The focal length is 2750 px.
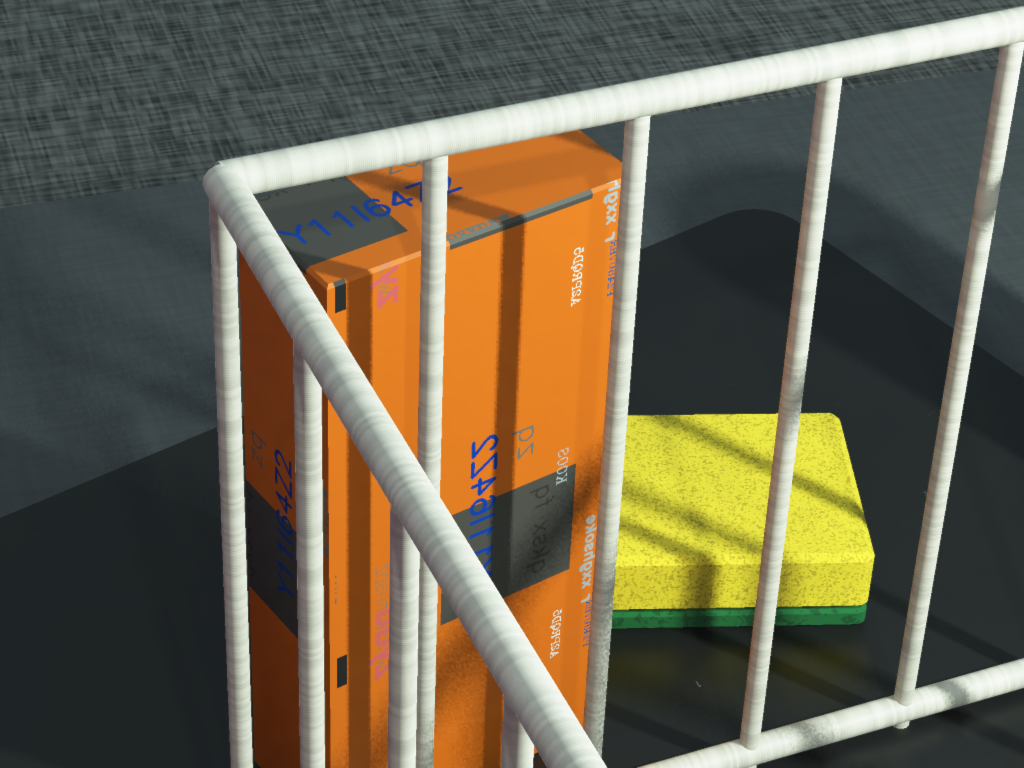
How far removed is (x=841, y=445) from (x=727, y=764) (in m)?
0.117

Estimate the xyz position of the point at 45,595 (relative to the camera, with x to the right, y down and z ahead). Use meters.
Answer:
(-0.129, 0.058, 0.759)

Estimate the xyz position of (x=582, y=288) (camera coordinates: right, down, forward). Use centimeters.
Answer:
(1.6, -2.2, 63.0)

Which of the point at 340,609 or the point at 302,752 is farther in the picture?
the point at 340,609

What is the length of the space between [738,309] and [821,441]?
0.104m

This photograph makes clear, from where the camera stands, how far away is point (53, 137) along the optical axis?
2288mm

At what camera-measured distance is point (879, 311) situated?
0.880 m

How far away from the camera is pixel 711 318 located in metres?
0.874

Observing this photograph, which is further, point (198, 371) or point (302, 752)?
point (198, 371)

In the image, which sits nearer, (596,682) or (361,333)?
(361,333)

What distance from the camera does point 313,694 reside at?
560 mm

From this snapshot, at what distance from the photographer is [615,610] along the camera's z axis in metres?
0.753

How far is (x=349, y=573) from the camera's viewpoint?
63.5cm

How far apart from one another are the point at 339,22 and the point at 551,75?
8.07 inches

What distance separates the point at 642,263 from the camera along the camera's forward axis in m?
0.897

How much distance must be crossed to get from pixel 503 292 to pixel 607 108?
0.212 ft

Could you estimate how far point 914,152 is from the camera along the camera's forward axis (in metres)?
0.957
